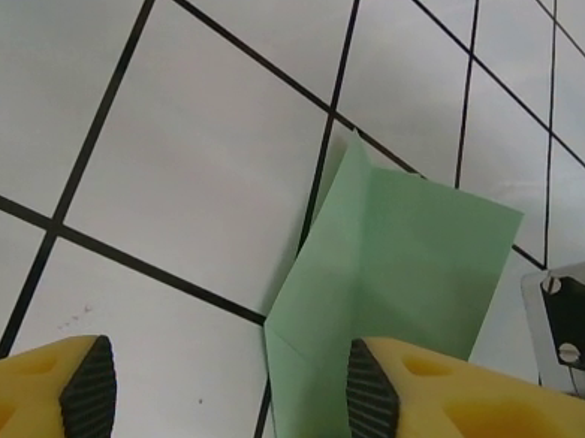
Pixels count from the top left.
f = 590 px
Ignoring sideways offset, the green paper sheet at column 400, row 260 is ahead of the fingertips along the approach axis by 14.8 centimetres.
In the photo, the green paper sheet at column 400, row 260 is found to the right of the gripper.
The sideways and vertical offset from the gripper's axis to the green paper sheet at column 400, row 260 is 7.7 centimetres right and 9.1 centimetres down.
